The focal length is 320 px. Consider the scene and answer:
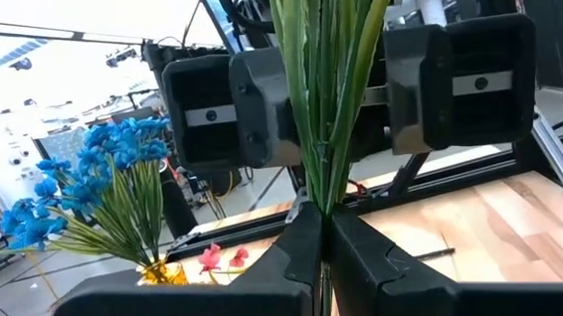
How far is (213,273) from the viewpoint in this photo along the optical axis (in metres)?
0.489

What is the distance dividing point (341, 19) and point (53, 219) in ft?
1.283

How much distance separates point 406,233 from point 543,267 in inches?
7.11

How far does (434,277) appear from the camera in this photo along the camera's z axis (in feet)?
0.192

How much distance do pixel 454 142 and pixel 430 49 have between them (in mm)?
50

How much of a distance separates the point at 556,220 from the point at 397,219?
211 mm

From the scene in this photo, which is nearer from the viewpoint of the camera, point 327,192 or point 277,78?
point 327,192

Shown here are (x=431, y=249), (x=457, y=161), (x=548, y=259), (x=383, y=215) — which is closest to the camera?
(x=548, y=259)

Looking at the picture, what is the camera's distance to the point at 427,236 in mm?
451

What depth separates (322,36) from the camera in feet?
0.342

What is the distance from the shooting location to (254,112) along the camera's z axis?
0.494ft

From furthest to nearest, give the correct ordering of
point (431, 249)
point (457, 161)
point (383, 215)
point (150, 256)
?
point (457, 161) > point (383, 215) > point (150, 256) > point (431, 249)

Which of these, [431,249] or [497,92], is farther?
[431,249]

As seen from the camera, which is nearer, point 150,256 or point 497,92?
point 497,92

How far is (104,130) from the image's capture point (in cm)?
41.0

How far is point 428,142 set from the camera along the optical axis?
0.143m

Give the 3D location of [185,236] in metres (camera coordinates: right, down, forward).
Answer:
(-0.231, 0.188, 0.784)

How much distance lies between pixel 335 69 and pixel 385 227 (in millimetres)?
462

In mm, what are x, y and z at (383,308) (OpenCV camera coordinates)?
(18, 26, 55)

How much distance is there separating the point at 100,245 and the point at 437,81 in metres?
0.444

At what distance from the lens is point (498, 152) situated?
1.890ft

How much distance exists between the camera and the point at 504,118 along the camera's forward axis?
158mm

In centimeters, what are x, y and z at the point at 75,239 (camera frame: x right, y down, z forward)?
(-25.1, 10.0, 39.9)
